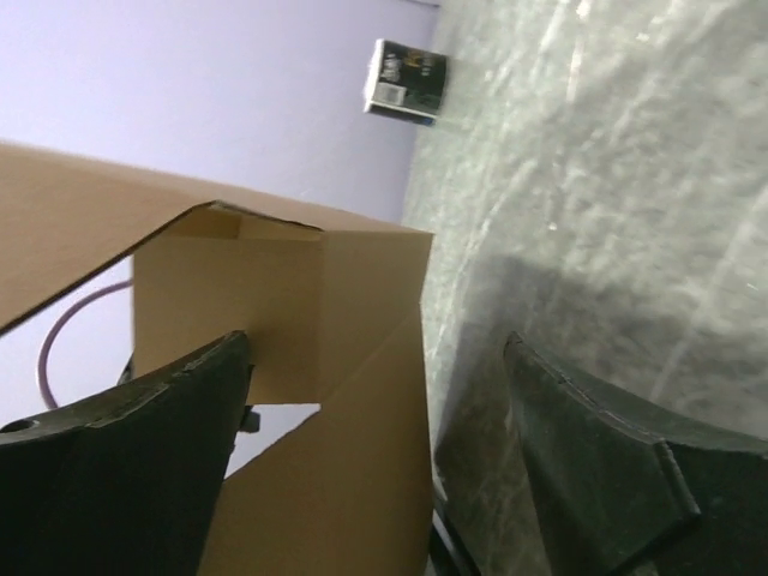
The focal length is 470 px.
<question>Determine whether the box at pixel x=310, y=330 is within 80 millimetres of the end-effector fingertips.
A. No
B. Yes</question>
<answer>B</answer>
